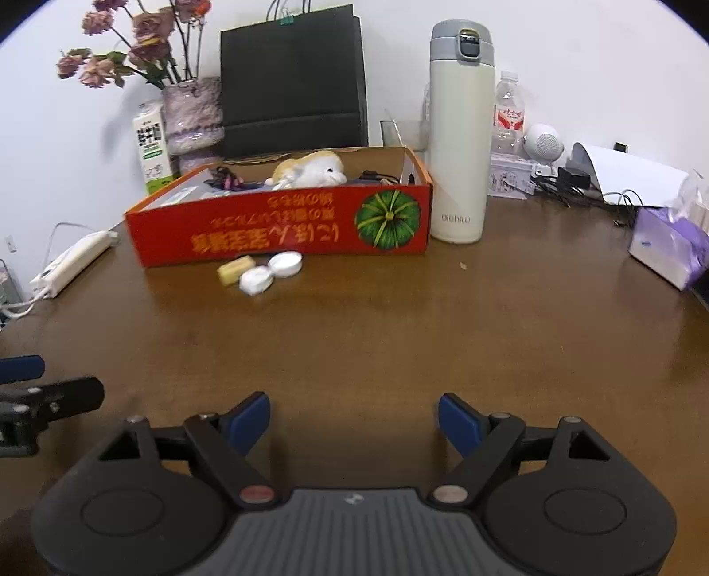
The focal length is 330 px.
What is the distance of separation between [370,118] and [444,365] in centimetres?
54.2

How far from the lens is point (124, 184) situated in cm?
66.6

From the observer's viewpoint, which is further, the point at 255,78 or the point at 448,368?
the point at 255,78

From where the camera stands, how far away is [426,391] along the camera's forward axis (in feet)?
0.588

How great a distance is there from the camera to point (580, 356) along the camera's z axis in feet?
0.624

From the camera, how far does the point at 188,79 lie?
1.382 ft

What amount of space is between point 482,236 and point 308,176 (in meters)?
0.210

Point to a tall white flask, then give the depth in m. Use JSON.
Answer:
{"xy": [461, 133], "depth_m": 0.253}

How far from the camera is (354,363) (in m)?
0.199

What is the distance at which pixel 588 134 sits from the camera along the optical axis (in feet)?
1.577

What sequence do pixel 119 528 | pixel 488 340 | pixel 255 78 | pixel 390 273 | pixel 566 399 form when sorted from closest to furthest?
pixel 119 528
pixel 566 399
pixel 488 340
pixel 390 273
pixel 255 78

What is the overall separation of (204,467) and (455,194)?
0.987 ft

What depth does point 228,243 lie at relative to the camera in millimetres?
302

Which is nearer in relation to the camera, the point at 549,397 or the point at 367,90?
the point at 549,397

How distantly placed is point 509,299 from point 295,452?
196 mm

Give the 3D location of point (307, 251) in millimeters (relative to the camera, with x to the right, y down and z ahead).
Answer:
(-46, -65, 306)

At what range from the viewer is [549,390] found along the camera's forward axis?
0.172 meters

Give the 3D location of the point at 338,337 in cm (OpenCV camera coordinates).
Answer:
(-1.2, 1.2, 21.9)
